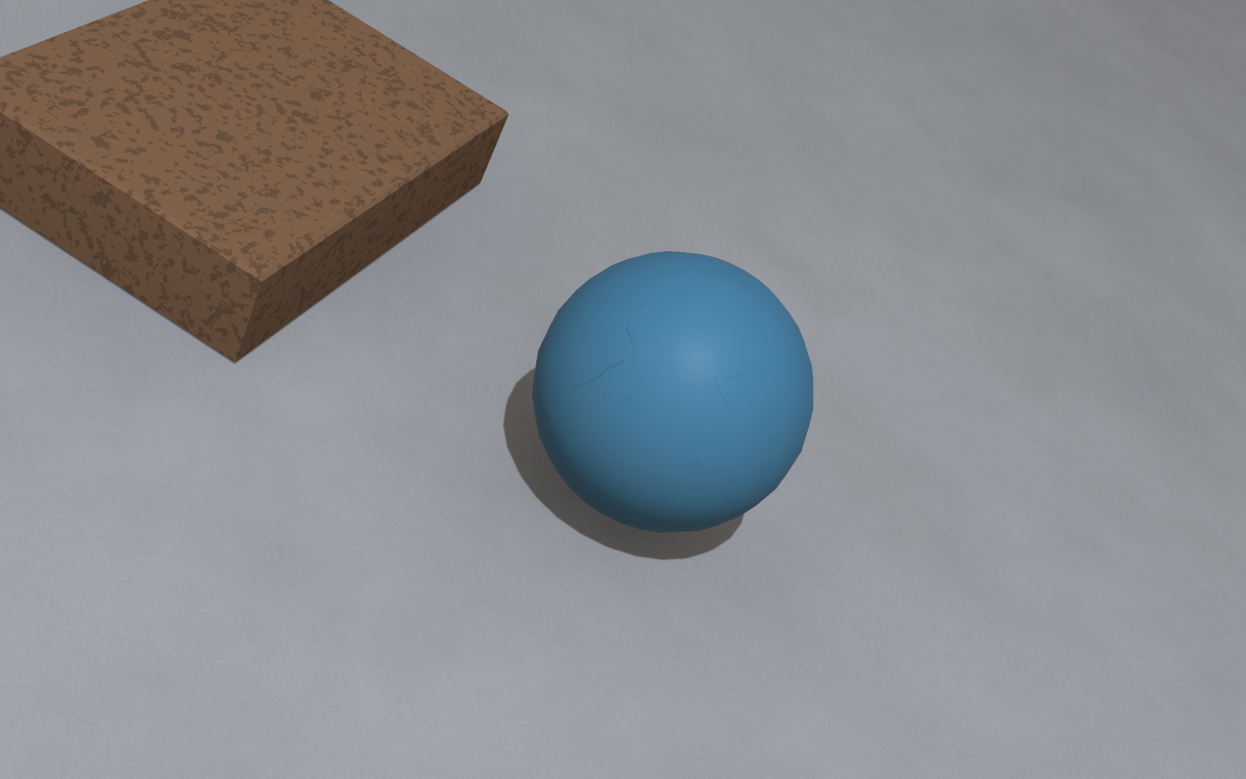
### How far from the surface at (164, 110) is the ball near (673, 391)? Roughly is fine.
128 mm

### The ball near (673, 391) is how far from the camera? Roughly is fine.
285 mm

### Estimate the distance that separates the surface at (75, 252) and the surface at (616, 494). Roughly is fine.
121 mm

### How far does the surface at (164, 110) lie from the point of view of this shot? Roughly is fine.
326 mm

### distance from camera to the surface at (75, 252)? Roughly is fine.
314 mm

